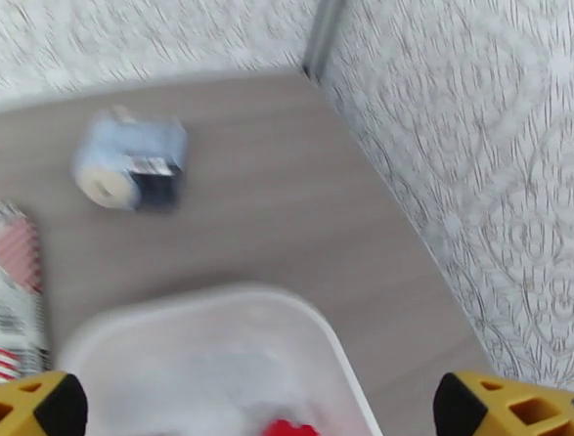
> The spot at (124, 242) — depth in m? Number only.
0.316
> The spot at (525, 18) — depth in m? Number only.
0.278
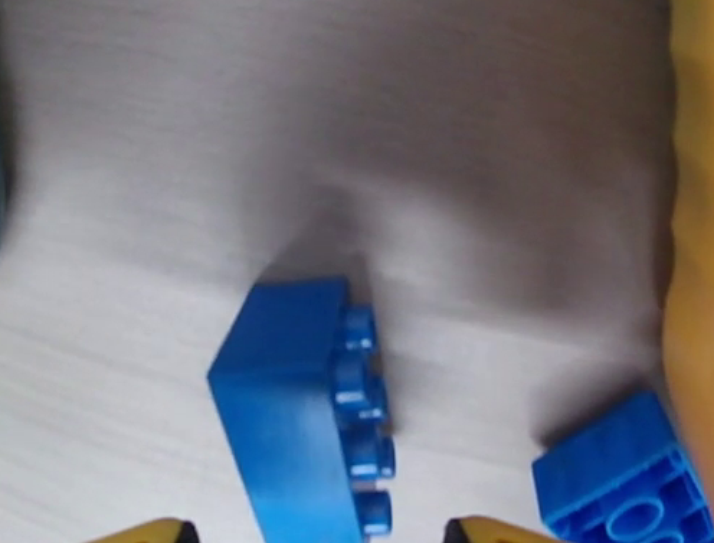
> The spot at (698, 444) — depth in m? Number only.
0.078
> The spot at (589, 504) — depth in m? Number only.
0.113
